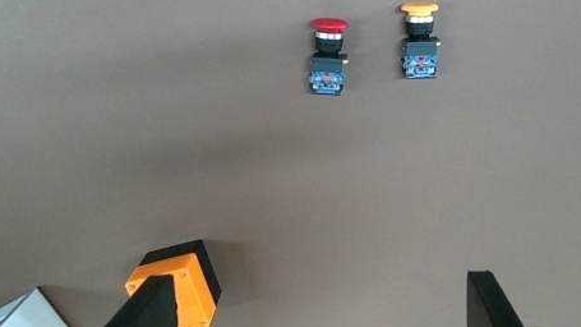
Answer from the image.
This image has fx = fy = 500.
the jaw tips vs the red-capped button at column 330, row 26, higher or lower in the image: lower
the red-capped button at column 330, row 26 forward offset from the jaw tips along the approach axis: 35.3 cm
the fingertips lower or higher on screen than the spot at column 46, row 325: higher
